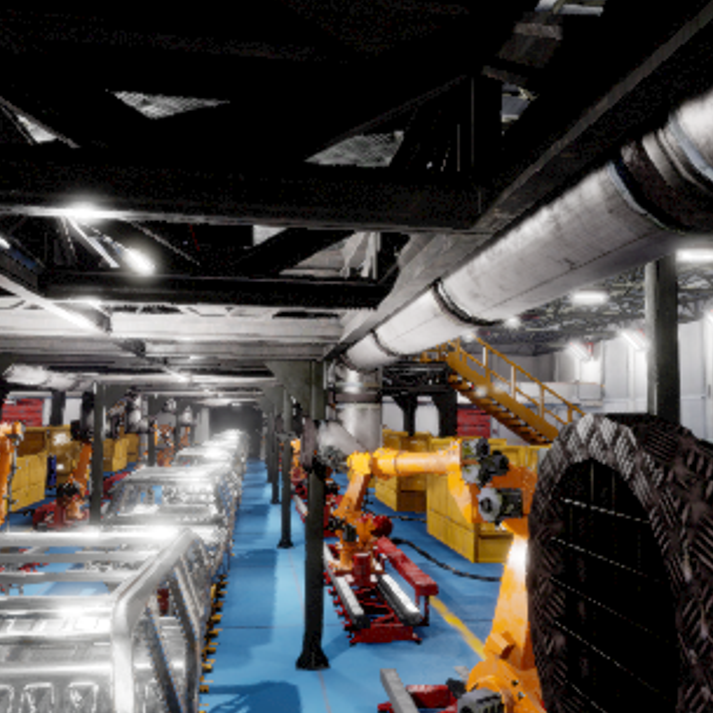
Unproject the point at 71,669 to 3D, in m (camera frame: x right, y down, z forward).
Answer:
(-1.94, 2.13, 5.20)

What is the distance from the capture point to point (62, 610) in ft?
11.7

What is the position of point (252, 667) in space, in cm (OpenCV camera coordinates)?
(-114, 342, 836)

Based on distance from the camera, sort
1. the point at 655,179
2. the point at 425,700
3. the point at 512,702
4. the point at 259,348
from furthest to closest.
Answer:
the point at 259,348
the point at 425,700
the point at 512,702
the point at 655,179

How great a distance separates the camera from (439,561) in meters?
14.6

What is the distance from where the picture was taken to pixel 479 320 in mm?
3666

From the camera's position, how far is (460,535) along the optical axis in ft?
50.8

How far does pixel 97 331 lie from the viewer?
5909 mm

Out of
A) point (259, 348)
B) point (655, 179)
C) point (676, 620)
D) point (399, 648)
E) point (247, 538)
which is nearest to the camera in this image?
point (676, 620)

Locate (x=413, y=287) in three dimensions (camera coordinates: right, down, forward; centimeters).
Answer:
(29, -34, 369)

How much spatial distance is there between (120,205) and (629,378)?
151 ft

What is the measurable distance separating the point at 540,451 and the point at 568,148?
13.3 meters

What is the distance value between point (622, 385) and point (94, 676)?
147 ft

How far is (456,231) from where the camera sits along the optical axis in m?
2.57

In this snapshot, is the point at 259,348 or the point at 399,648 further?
the point at 399,648

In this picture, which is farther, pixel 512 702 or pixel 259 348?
pixel 259 348

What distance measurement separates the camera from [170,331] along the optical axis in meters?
6.36

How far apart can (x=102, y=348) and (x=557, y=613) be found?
7565 mm

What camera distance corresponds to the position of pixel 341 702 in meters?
7.34

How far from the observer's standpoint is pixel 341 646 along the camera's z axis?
9.14 meters

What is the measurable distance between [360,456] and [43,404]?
5518 cm

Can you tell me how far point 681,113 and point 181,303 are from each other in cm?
329
